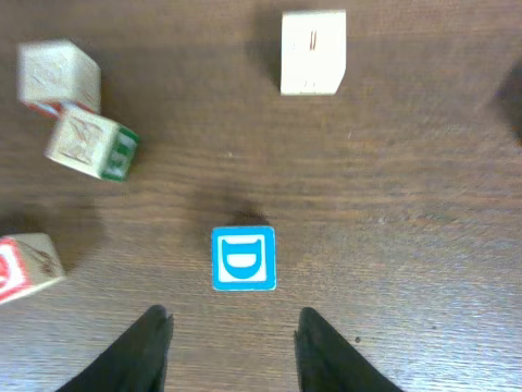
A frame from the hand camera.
Is a small rightward camera yaw a good way to centre the bone-marked block at (x=58, y=71)? no
When the gripper slides sideways to push the bone-marked block at (x=58, y=71), which side of the gripper trails, left or right, from the camera's view? right
If y increases upward from the bottom of the image, is the y of the red-edged block at (x=14, y=265) minus the y of the bone-marked block at (x=58, y=71) negative or positive? negative
Cutting away the image from the top down, is the red-edged block at (x=14, y=265) gone before the bone-marked block at (x=58, y=71)? no
Is the red-edged block at (x=14, y=265) closer to the right or left edge of the photo? left
